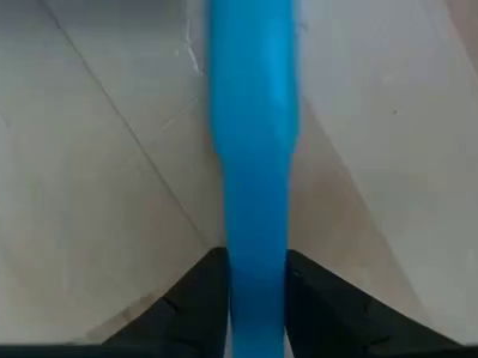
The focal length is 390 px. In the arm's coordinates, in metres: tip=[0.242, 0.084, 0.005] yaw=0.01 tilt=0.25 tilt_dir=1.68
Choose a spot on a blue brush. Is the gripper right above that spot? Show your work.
Blue brush: pixel (253, 161)
Spot straight below the gripper: (253, 263)
Gap right in the picture ≈ -0.002 m
Gap up in the picture ≈ 0.029 m
Picture right, in the arm's axes = (cos(yaw), sin(yaw)) = (cos(0.01), sin(0.01)) = (1.000, 0.010)
Picture up, in the arm's axes = (-sin(yaw), cos(yaw)) = (-0.010, 1.000)
Move = gap right × picture right + gap up × picture up = -0.002 × (1.000, 0.010) + 0.029 × (-0.010, 1.000) = (-0.002, 0.029) m
New position = tip + move = (0.242, 0.084) + (-0.002, 0.029) = (0.240, 0.113) m
Length of the move = √((-0.002)² + 0.029²) = 0.029 m
Lined up (within 0.02 m)? 0.029 ≥ 0.02, so no
